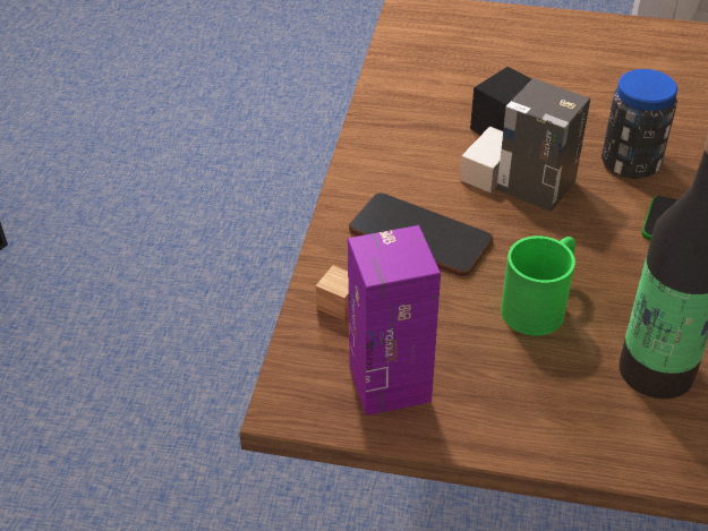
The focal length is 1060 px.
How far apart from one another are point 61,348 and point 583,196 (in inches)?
51.29

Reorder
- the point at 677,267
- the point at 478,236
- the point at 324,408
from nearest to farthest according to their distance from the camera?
the point at 677,267 → the point at 324,408 → the point at 478,236

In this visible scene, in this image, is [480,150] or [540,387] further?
[480,150]

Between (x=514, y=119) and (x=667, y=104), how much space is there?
18.2cm

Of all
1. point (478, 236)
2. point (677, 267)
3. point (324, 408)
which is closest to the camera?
point (677, 267)

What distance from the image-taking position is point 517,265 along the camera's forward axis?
111.8cm

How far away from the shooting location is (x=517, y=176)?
4.077 feet

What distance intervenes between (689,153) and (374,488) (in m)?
0.913

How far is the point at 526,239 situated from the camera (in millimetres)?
1097

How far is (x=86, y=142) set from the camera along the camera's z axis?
2.682 metres

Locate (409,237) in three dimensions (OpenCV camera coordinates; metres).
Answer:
(0.050, -0.026, 0.952)

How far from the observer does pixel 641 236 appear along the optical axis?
1.216 metres

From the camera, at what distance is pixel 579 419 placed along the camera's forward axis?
1.031 meters

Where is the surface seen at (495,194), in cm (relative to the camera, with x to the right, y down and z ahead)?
(17.0, -8.6, 127.1)

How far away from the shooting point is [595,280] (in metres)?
1.166

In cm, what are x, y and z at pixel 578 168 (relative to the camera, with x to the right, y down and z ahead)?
(27.7, -12.0, 130.4)

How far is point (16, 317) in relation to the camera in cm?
225.3

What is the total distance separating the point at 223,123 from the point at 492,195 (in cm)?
157.2

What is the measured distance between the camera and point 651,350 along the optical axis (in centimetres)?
100.8

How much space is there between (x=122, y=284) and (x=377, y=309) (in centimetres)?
148.6

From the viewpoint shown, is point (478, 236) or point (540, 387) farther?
point (478, 236)

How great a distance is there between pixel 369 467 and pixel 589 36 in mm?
788

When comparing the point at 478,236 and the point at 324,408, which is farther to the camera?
the point at 478,236
